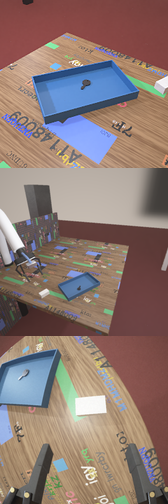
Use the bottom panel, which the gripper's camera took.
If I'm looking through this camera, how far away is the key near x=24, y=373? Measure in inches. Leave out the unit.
9.6

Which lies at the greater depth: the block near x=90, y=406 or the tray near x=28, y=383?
tray

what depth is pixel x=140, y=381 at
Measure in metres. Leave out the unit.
0.813

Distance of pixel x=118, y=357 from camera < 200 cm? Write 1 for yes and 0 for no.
1

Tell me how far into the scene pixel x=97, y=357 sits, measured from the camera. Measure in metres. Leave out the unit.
0.215

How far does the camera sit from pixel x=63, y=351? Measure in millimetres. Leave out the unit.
234

